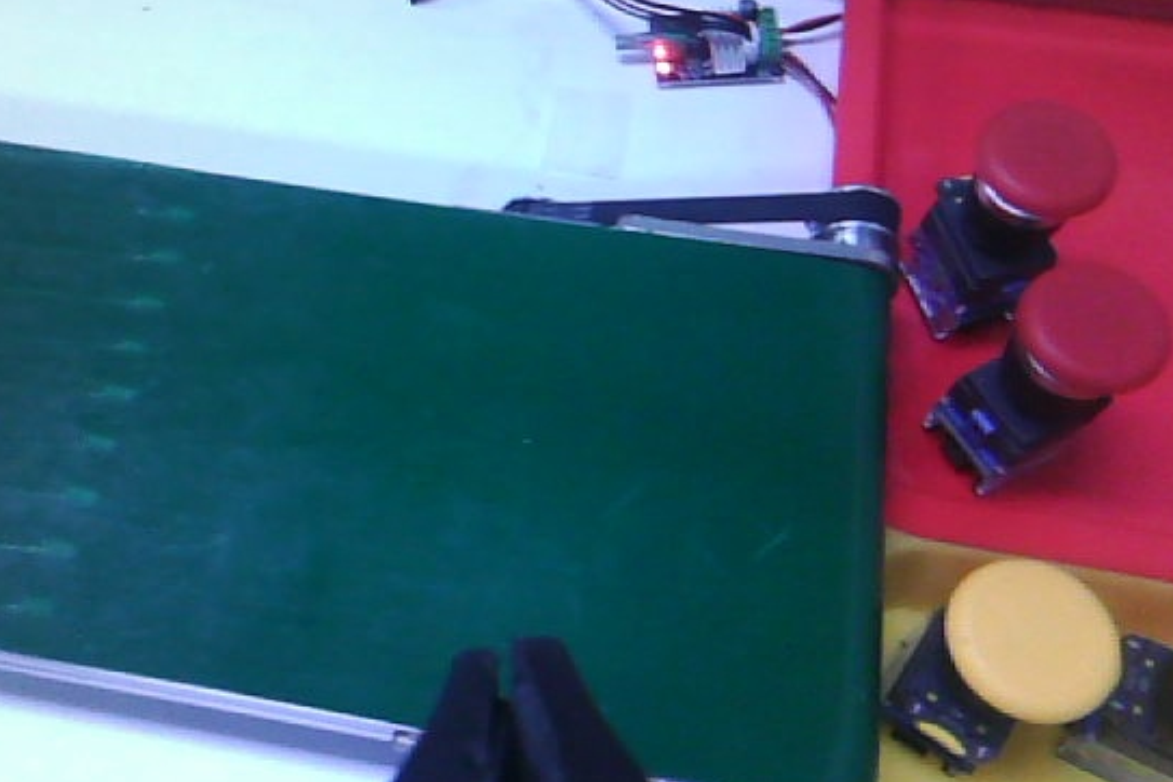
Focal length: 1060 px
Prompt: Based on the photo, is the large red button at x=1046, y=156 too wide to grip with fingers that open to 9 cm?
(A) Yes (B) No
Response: B

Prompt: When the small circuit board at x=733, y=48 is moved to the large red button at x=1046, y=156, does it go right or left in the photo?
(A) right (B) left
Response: A

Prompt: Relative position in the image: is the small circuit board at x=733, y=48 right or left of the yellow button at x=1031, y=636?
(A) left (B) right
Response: A

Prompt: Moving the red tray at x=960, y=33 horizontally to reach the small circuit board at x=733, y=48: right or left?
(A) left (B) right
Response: A

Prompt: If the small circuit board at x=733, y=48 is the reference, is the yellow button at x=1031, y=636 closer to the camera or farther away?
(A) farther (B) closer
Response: B

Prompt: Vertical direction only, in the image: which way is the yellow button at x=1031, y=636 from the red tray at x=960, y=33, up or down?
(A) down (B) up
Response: A

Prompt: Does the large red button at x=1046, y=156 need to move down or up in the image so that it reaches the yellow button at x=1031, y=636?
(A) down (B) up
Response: A

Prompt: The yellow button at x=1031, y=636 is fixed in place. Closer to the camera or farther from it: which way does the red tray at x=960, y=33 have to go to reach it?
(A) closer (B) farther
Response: A

